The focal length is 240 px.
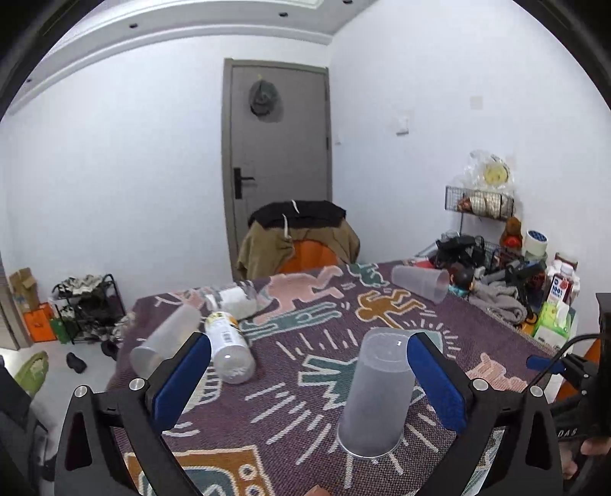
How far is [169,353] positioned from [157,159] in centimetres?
162.7

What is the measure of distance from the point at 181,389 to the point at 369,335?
165 millimetres

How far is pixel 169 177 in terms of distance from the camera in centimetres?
140.2

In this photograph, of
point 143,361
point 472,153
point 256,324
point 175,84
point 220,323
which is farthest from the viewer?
point 175,84

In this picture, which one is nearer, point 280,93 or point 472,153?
point 472,153

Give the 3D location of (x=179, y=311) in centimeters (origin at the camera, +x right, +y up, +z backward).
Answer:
(-24.6, -9.0, -39.9)

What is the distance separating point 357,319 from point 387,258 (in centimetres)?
103.9

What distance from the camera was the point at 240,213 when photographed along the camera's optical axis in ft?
5.59

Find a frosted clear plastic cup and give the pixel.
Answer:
(376, 395)

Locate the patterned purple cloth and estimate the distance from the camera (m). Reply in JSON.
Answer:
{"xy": [305, 332], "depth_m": 0.449}

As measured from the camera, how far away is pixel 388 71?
982mm

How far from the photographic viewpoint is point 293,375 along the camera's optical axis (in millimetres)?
340

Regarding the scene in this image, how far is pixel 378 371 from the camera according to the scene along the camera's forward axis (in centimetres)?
16.7

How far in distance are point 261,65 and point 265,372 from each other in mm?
2022

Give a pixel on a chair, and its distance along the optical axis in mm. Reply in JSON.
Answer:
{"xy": [298, 244], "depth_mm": 1215}

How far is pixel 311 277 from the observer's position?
62.7 cm

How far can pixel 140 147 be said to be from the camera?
1225 mm

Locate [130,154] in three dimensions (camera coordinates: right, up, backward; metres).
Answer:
(-1.291, 0.805, -1.206)

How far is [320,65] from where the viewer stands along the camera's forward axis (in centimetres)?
148.5
